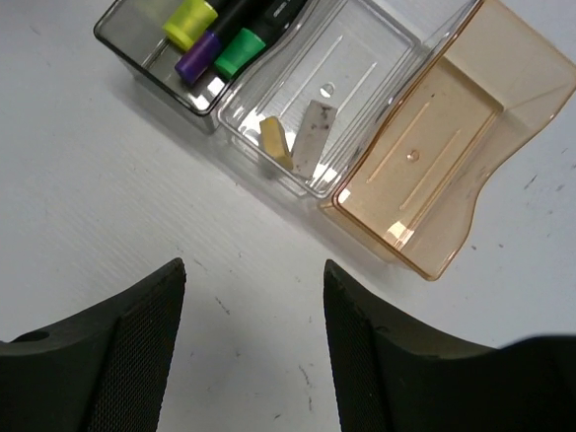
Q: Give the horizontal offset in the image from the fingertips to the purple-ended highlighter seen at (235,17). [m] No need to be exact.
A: About 0.02 meters left.
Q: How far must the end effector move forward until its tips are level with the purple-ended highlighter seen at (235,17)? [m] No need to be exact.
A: Around 0.19 meters to go.
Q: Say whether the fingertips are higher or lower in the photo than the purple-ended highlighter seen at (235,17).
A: In the photo, the fingertips appear lower than the purple-ended highlighter seen at (235,17).
